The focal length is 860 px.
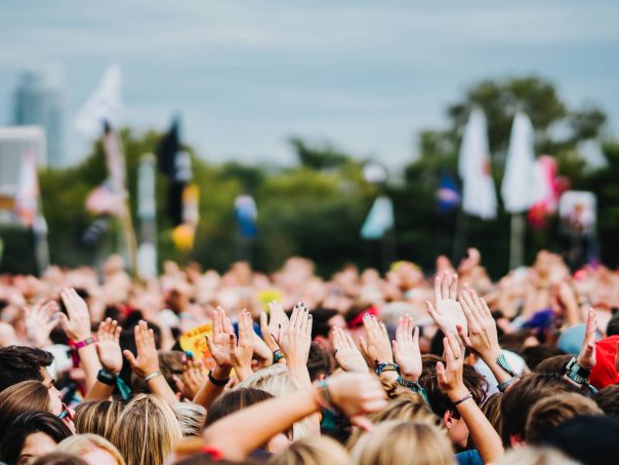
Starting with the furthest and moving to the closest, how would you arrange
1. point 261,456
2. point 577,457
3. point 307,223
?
point 307,223 > point 261,456 > point 577,457

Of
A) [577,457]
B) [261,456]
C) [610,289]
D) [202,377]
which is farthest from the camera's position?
[610,289]

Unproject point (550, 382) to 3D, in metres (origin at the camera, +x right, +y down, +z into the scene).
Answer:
(1.02, 0.63, 3.64)

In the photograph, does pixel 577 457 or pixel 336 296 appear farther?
pixel 336 296

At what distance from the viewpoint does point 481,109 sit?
62954mm

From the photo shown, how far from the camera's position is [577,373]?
4290 mm

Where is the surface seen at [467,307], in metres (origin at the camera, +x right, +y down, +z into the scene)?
(0.80, 0.38, 4.33)

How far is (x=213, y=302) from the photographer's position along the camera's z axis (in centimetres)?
1077

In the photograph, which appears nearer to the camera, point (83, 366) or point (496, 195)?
point (83, 366)

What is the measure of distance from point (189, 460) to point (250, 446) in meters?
0.23

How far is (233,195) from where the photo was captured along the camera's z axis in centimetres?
7739

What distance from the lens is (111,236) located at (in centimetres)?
6418

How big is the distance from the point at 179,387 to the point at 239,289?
8.41 meters

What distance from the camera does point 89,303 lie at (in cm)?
884

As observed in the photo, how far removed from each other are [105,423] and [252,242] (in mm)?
56814

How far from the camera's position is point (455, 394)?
389cm

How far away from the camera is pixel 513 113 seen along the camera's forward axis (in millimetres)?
62872

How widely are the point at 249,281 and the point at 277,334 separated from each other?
15.0 m

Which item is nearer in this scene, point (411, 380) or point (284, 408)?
point (284, 408)

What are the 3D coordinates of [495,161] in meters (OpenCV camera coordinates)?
(12.93, -4.92, 59.87)

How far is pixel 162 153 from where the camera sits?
2437 cm

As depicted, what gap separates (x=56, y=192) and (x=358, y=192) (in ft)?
84.3

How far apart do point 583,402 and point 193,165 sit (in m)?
72.9
